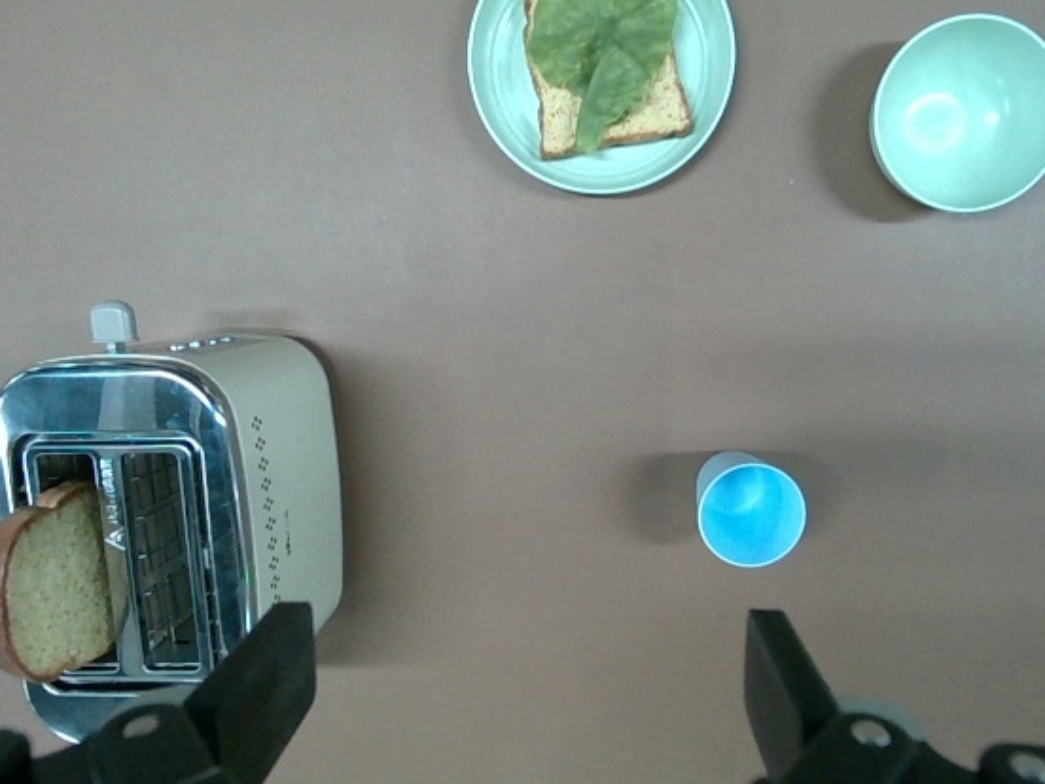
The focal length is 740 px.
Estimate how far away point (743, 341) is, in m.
0.593
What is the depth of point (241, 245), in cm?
59.5
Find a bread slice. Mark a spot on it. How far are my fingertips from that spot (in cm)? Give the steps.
Where the fingertips would meet: at (531, 649), depth ≈ 16.4 cm
Bread slice: at (44, 576), depth ≈ 42.0 cm
Ahead = object depth - fingertip depth = 42.0 - 16.4 = 25.6 cm
Right of the fingertips ≈ -29.8 cm
Down from the fingertips ≈ 5.6 cm
Straight-line distance = sqrt(ahead^2 + right^2 + down^2) = sqrt(25.6^2 + (-29.8)^2 + 5.6^2) = 39.7 cm
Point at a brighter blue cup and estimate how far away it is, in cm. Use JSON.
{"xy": [750, 504], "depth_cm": 59.2}
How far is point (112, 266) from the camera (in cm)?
60.0
